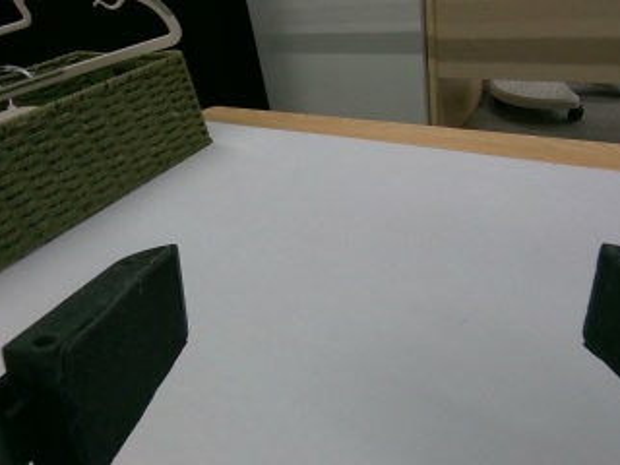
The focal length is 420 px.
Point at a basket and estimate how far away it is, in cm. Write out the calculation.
Location: (31, 173)
Edges: (20, 117), (82, 220)
Size in pixels = sqrt((82 - 20)^2 + (220 - 117)^2) = 120 px
True size ≈ 11.3 cm
Depth = focal length * true size / size in pixels = 420 * 11.3 / 120 = 39.5 cm
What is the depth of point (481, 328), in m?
0.27
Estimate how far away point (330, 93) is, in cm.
167.6
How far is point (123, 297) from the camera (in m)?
0.07
